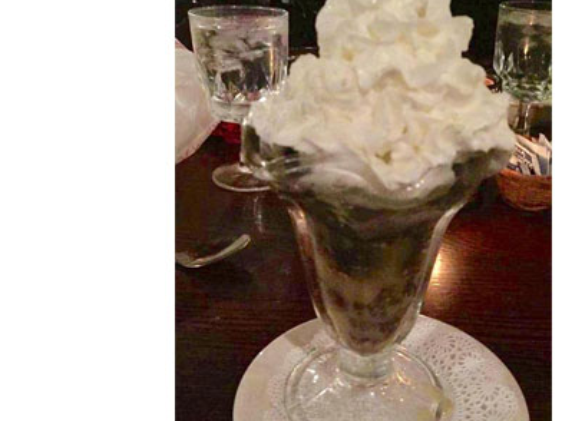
1. Would you mind estimating how wide the water glass seen at (240, 69) is (cm)? Roughly is fine.
7 cm.
2. Give an estimate of the overall length of the water glass seen at (240, 69). Measure in cm. Roughly is fine.
14 cm.
3. I need the length of the glass rim seen at (235, 12). Measure in cm. Roughly is fine.
8 cm.
4. camera to the drinking glass seen at (366, 292) distance pls
Measure in cm. Roughly is fine.
33 cm.
5. Quick one: depth of the napkin seen at (191, 106) (cm)? Roughly is fine.
62 cm.
6. what depth is the glass rim seen at (235, 12) at
Measure in cm. Roughly is fine.
56 cm.
